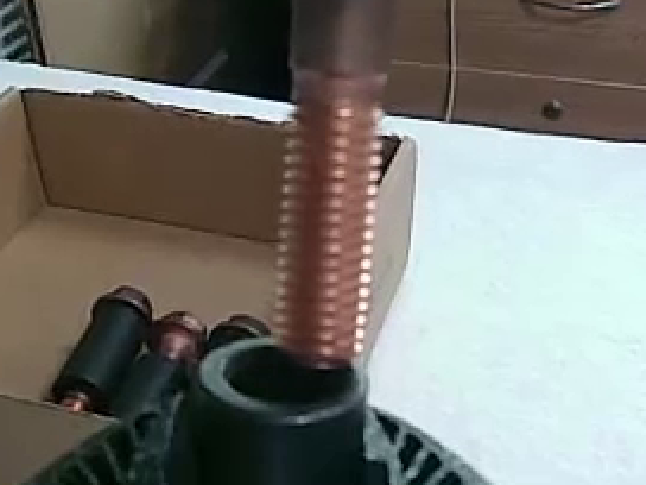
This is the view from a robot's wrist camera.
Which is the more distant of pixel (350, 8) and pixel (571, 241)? pixel (571, 241)
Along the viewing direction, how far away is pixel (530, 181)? ~17.6 inches
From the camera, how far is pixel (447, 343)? ~14.1 inches
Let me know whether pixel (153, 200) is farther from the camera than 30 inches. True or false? false
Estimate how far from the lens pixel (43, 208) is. ~16.3 inches
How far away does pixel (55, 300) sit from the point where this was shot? ~14.5 inches
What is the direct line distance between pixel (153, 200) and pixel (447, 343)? ~4.9 inches
